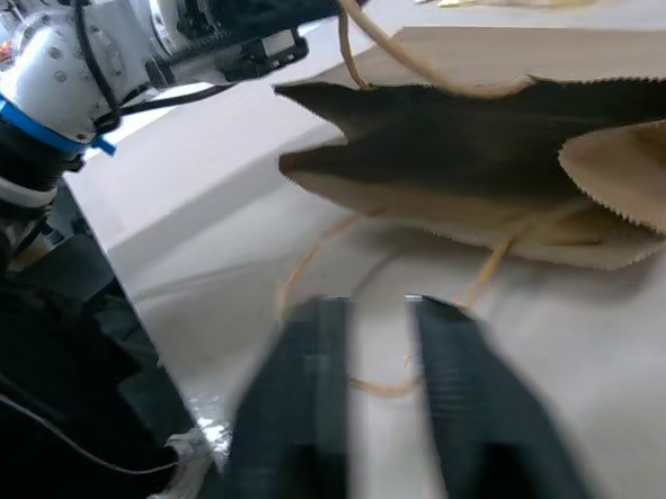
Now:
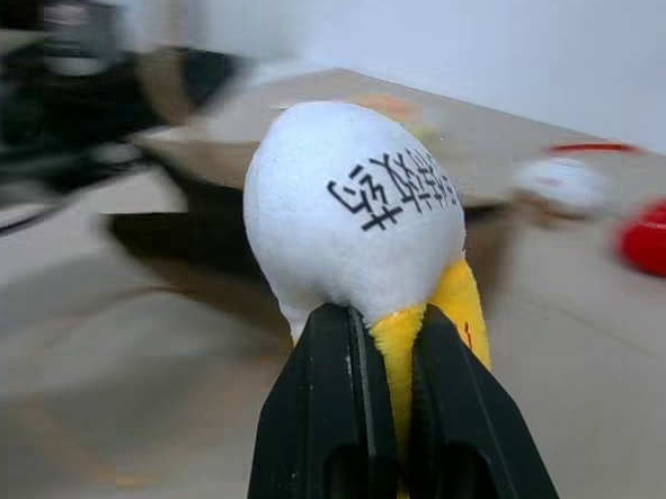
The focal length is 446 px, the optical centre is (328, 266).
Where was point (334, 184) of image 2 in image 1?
out of view
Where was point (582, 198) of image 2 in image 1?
out of view
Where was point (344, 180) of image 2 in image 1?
out of view
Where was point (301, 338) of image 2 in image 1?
on the gripper
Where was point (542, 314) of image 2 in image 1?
out of view
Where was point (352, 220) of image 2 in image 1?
out of view
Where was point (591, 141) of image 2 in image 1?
out of view
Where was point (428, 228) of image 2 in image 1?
out of view
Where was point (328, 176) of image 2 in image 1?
out of view
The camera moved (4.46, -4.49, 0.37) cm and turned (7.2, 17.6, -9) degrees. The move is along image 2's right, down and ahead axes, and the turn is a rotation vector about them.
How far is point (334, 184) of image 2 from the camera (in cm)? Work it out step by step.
Same point in image 1: out of view, so can't triangulate
Depth ≈ 8.4 cm
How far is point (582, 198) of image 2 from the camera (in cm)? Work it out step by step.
Same point in image 1: out of view, so can't triangulate
Depth ≈ 40.7 cm
